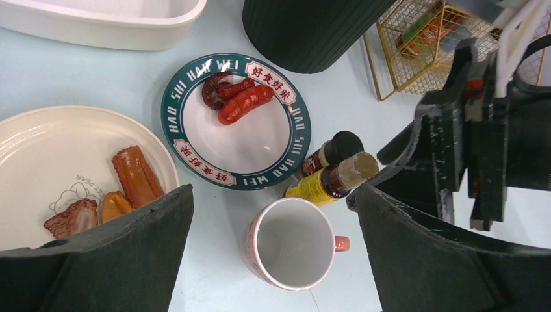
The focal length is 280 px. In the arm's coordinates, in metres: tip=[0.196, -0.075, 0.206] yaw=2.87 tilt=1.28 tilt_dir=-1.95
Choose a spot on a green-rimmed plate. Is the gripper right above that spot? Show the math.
Green-rimmed plate: pixel (243, 155)
Spot straight below the gripper: (216, 234)
Offset right in the image ≈ 0.027 m
Offset up in the image ≈ 0.102 m
Image right, in the arm's axes = (cos(yaw), sin(yaw)) = (cos(2.87), sin(2.87)) = (-0.963, 0.268)
Image up, in the arm's axes = (-sin(yaw), cos(yaw)) = (-0.268, -0.963)
Move = offset right × image right + offset up × image up = 0.027 × (-0.963, 0.268) + 0.102 × (-0.268, -0.963) = (-0.053, -0.091) m
New position = tip + move = (0.196, -0.075) + (-0.053, -0.091) = (0.143, -0.166) m
Distance to move = √((-0.053)² + (-0.091)²) = 0.105 m
Lined up (within 0.02 m)? 0.105 ≥ 0.02, so no
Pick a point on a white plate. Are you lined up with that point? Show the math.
White plate: pixel (62, 141)
Spot straight below the gripper: (216, 234)
Offset right in the image ≈ -0.173 m
Offset up in the image ≈ 0.088 m
Image right, in the arm's axes = (cos(yaw), sin(yaw)) = (cos(2.87), sin(2.87)) = (-0.963, 0.268)
Image up, in the arm's axes = (-sin(yaw), cos(yaw)) = (-0.268, -0.963)
Move = offset right × image right + offset up × image up = -0.173 × (-0.963, 0.268) + 0.088 × (-0.268, -0.963) = (0.143, -0.131) m
New position = tip + move = (0.196, -0.075) + (0.143, -0.131) = (0.339, -0.206) m
Distance to move = √(0.143² + (-0.131)²) = 0.194 m
Lined up (within 0.02 m)? 0.194 ≥ 0.02, so no
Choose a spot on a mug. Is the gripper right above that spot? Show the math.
Mug: pixel (292, 244)
Spot straight below the gripper: (216, 234)
Offset right in the image ≈ 0.081 m
Offset up in the image ≈ -0.011 m
Image right, in the arm's axes = (cos(yaw), sin(yaw)) = (cos(2.87), sin(2.87)) = (-0.963, 0.268)
Image up, in the arm's axes = (-sin(yaw), cos(yaw)) = (-0.268, -0.963)
Move = offset right × image right + offset up × image up = 0.081 × (-0.963, 0.268) + (-0.011) × (-0.268, -0.963) = (-0.075, 0.032) m
New position = tip + move = (0.196, -0.075) + (-0.075, 0.032) = (0.121, -0.043) m
Distance to move = √((-0.075)² + 0.032²) = 0.082 m
Lined up (within 0.02 m)? 0.082 ≥ 0.02, so no
